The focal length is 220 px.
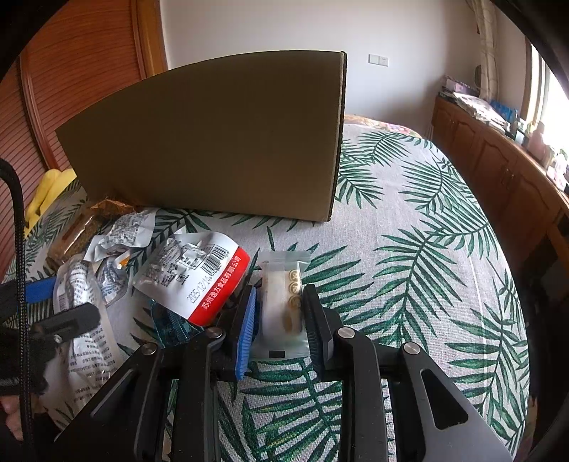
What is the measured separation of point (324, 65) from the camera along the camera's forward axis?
0.082 metres

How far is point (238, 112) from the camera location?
0.364 ft

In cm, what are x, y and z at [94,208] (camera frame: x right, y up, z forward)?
(-18.0, 2.6, 15.7)

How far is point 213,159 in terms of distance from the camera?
139 millimetres

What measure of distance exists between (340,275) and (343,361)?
73mm

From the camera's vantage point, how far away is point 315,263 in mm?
144

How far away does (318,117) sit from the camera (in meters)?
0.106

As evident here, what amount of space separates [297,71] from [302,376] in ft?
0.510

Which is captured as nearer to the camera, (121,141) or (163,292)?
(163,292)

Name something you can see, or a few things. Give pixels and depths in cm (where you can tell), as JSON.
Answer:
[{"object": "tall cardboard box", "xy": [213, 142], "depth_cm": 12.9}, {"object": "red-and-white pouch", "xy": [199, 274], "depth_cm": 11.9}, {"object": "wooden cabinet", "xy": [498, 160]}, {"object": "palm-leaf cloth", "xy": [427, 249], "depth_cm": 14.4}]

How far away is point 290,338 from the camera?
0.100m

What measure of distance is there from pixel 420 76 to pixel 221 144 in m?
2.113

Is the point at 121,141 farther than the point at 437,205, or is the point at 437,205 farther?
the point at 437,205

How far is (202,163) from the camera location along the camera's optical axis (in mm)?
144

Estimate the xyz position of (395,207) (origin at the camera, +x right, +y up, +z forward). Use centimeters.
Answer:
(10.7, 2.6, 17.8)

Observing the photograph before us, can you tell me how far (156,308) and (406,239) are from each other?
181 millimetres

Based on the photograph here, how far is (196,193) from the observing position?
0.555 ft

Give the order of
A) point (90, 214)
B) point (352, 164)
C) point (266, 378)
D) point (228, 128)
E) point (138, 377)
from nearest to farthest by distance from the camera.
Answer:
point (138, 377)
point (266, 378)
point (228, 128)
point (90, 214)
point (352, 164)
